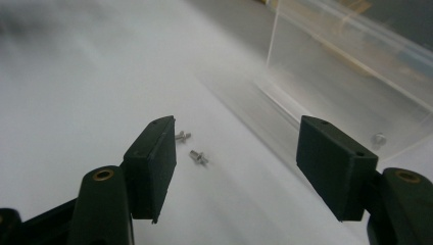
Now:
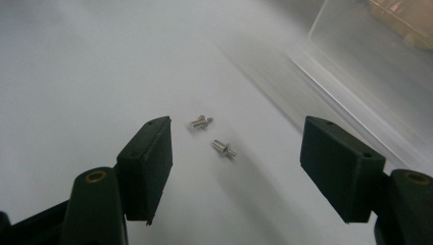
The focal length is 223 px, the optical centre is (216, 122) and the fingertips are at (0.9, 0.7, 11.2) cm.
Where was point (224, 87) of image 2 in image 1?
[201, 108]
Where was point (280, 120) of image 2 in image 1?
[247, 135]
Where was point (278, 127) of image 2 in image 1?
[245, 140]
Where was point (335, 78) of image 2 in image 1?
[294, 100]
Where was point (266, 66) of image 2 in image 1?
[236, 92]
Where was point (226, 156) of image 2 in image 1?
[200, 163]
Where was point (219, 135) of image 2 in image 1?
[196, 147]
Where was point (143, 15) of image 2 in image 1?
[139, 52]
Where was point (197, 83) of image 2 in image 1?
[179, 105]
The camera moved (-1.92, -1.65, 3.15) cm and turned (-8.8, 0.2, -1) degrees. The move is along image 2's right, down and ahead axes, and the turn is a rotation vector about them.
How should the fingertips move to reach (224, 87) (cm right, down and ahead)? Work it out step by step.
Match in image 1: (201, 108)
Lens distortion: small
Without the rotation = (201, 108) rotated by (8.8, -0.2, 1) degrees = (200, 73)
Parallax in x = 200 − 224 = -24 px
Pixels from centre = 200 − 216 = -16 px
Depth = (focal length × move right − pixels from centre × move ahead) ÷ parallax = (223 × (-1.92) − (-16) × 3.15) ÷ (-24) = (-428.16 − (-50.4)) ÷ (-24) = -377.76 ÷ (-24) = 15.7 cm
Right of the camera = (x − centre x) × depth ÷ focal length = (224 − 216) × 15.7 ÷ 223 = 0.6 cm
Down from the camera = (y − centre y) × depth ÷ focal length = (87 − 122) × 15.7 ÷ 223 = -2.5 cm
Offset = (right, down, depth) − fingertips = (0.6, -2.5, 15.7) − (0.9, 0.7, 11.2) = (-0.3, -3.2, 4.5) cm
Between the fingers? no
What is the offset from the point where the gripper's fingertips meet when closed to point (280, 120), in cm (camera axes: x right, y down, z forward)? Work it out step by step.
Match in image 1: (247, 135)
Lens distortion: small
Without the rotation = (247, 135) rotated by (8.8, -0.2, 1) degrees = (246, 101)
Parallax in x = 246 − 280 = -34 px
Pixels from centre = 246 − 216 = 30 px
Depth = (focal length × move right − pixels from centre × move ahead) ÷ parallax = (223 × (-1.92) − 30 × 3.15) ÷ (-34) = (-428.16 − 94.5) ÷ (-34) = -522.66 ÷ (-34) = 15.4 cm
Right of the camera = (x − centre x) × depth ÷ focal length = (280 − 216) × 15.4 ÷ 223 = 4.4 cm
Down from the camera = (y − centre y) × depth ÷ focal length = (120 − 122) × 15.4 ÷ 223 = -0.1 cm
Offset = (right, down, depth) − fingertips = (4.4, -0.1, 15.4) − (0.9, 0.7, 11.2) = (3.5, -0.8, 4.2) cm
Between the fingers? no
